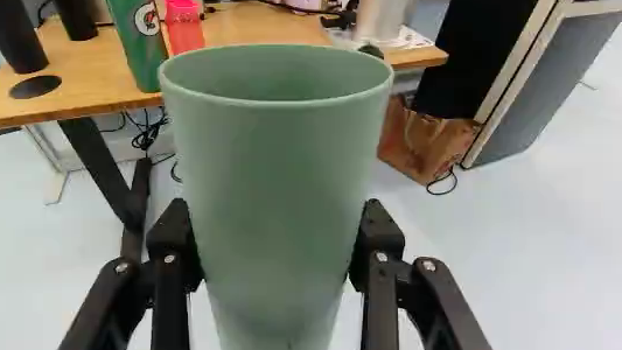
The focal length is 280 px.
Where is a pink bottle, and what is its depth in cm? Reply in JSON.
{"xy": [182, 13], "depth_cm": 50.2}
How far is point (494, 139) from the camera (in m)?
1.207
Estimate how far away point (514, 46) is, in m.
0.985
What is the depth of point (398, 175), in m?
1.281
